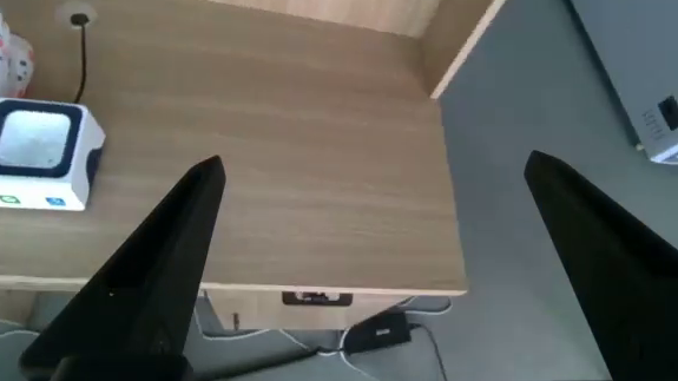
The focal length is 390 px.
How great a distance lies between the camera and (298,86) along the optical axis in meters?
0.599

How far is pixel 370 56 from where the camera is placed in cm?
65.9

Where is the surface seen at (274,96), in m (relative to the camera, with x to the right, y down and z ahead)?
(-0.097, -0.143, 0.581)

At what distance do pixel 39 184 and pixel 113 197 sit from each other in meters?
0.076

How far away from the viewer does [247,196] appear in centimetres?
51.1

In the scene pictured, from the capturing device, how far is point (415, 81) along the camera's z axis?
65.8cm

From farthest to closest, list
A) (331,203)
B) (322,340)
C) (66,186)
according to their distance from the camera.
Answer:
(322,340) → (331,203) → (66,186)

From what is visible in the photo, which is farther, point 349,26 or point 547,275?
point 547,275

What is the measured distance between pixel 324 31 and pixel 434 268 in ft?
1.404

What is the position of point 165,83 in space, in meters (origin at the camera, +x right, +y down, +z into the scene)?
(-0.247, -0.153, 0.548)

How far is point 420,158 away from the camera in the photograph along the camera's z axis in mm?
602

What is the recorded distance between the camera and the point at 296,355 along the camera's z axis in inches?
44.48

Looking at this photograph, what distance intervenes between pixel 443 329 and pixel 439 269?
2.870 ft

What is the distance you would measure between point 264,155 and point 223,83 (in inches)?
5.16

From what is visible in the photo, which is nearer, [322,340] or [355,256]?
[355,256]

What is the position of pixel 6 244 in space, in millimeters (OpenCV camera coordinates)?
(-366, 60, 424)

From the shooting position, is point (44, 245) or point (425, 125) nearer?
point (44, 245)

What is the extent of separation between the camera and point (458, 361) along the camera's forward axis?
50.14 inches

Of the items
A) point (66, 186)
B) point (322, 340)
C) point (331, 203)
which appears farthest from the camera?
point (322, 340)

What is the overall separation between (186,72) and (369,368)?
1.003 m

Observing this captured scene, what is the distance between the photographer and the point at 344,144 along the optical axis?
1.901ft

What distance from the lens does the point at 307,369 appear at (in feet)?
3.691

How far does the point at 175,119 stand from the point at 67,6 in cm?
25.0
